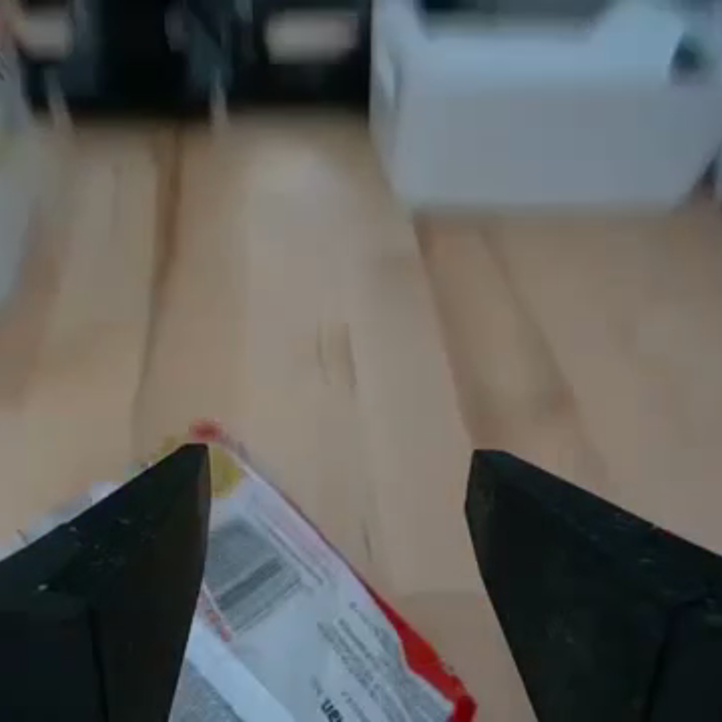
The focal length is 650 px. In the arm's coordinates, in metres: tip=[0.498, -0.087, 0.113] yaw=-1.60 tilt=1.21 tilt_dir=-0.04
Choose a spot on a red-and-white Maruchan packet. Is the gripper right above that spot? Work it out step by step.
Red-and-white Maruchan packet: pixel (285, 604)
Spot straight below the gripper: (321, 680)
Error right in the image: about -0.010 m
Error up in the image: about 0.020 m
Image right, in the arm's axes = (cos(yaw), sin(yaw)) = (cos(-1.60), sin(-1.60)) = (-0.029, -1.000)
Image up, in the arm's axes = (-sin(yaw), cos(yaw)) = (1.000, -0.029)
Move = error right * image right + error up * image up = -0.010 * (-0.029, -1.000) + 0.020 * (1.000, -0.029) = (0.020, 0.009) m
Goal = tip + move = (0.498, -0.087) + (0.020, 0.009) = (0.518, -0.078) m
Length of the move = sqrt(0.020^2 + 0.009^2) = 0.022 m
Lined up (within 0.02 m)? 0.022 >= 0.02, so no
